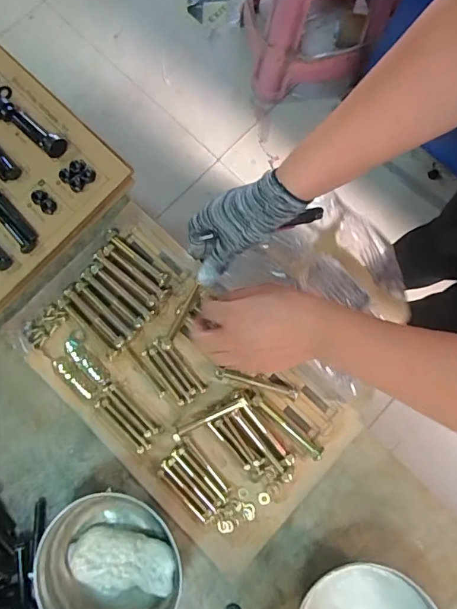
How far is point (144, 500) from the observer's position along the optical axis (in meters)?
0.551

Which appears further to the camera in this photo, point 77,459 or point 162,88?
point 162,88

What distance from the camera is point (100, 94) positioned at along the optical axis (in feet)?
4.641

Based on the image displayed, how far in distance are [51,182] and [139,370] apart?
0.251 meters

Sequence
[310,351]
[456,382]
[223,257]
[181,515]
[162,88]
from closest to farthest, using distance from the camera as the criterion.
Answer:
[456,382] < [310,351] < [223,257] < [181,515] < [162,88]

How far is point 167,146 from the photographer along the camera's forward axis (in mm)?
1344

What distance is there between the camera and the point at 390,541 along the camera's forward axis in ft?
1.812

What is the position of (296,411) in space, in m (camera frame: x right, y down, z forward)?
(0.079, 0.123, 0.559)

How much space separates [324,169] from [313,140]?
0.031m

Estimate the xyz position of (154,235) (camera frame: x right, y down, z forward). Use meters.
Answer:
(-0.094, -0.088, 0.562)

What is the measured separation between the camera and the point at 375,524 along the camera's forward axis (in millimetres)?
555

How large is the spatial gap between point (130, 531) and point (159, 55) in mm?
1396

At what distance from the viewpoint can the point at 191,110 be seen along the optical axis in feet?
4.499

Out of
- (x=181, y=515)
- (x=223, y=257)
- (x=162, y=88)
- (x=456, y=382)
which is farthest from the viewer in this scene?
(x=162, y=88)

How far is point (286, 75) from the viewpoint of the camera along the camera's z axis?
4.123ft

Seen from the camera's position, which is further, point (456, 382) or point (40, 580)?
point (40, 580)

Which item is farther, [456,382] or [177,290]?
[177,290]

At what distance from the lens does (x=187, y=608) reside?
545 millimetres

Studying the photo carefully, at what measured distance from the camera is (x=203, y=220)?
512 mm

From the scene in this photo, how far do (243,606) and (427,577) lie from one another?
203mm

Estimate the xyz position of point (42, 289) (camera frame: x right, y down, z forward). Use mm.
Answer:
(-234, -20, 564)

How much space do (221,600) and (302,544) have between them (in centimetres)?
10.7

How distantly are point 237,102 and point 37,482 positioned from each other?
122.4 cm
